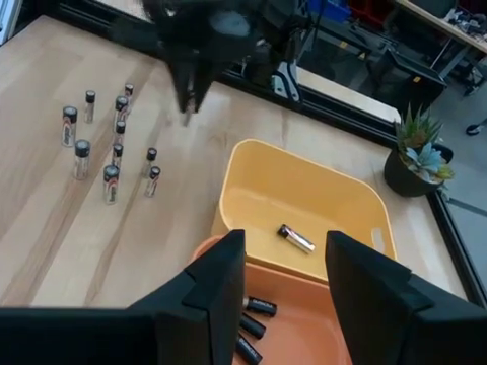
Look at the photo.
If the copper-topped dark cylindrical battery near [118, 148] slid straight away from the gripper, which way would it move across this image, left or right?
left

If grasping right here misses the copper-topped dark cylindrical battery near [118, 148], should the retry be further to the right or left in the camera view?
left

